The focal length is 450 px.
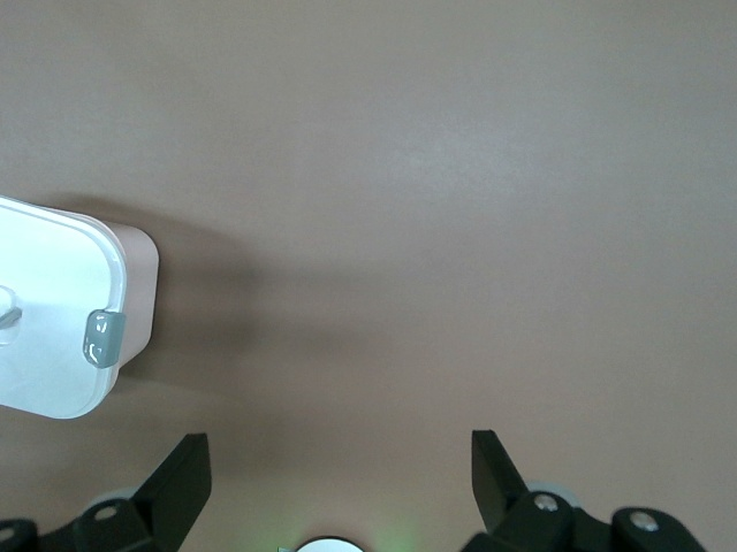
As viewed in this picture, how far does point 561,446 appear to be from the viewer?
673mm

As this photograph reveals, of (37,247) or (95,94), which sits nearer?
(37,247)

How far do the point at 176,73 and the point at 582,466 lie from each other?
825mm

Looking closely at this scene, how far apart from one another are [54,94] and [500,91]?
2.028 ft

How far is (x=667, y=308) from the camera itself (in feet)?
2.081

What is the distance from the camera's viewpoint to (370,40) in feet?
1.947

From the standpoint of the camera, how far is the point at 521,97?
1.959 feet

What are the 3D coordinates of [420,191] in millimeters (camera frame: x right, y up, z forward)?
(69, 120, 622)

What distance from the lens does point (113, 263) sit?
49.9 centimetres

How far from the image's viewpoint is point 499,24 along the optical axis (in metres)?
0.584

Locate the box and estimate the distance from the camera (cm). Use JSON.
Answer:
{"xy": [136, 289], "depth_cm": 57.1}

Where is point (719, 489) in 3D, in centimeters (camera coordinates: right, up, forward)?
(53.0, -32.3, 67.4)

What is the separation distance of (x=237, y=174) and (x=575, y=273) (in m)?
0.498

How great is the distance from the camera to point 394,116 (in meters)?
0.608

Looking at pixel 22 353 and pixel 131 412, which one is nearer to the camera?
pixel 22 353

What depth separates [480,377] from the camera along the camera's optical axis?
661mm

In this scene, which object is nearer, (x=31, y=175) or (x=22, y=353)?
(x=22, y=353)

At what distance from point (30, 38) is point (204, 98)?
0.251m
